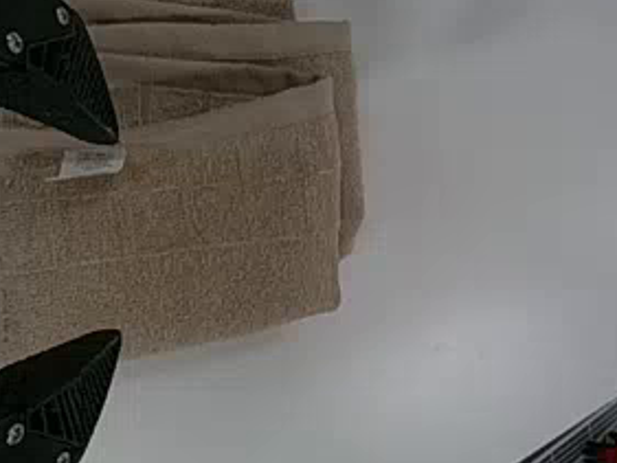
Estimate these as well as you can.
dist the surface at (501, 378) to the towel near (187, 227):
11 inches
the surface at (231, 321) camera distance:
10 inches
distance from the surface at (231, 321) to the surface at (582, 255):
12 inches
